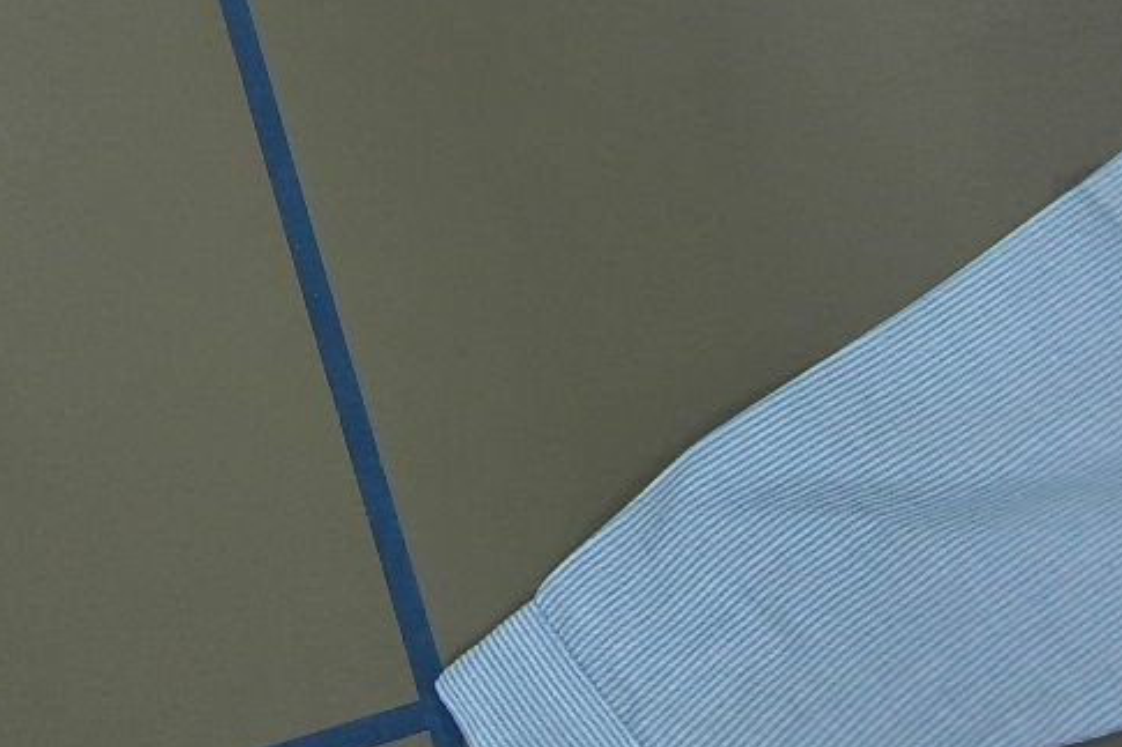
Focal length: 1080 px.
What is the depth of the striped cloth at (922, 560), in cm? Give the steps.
Actual size: about 13.8 cm
Edges: (798, 379), (1050, 745)
Apparent size = sqrt((1050 - 798)^2 + (745 - 379)^2) = 444 px
Depth = focal length * actual size / apparent size = 1080 * 13.8 / 444 = 33.6 cm
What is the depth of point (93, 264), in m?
0.385
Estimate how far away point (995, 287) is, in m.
0.368
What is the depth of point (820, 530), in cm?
35.5
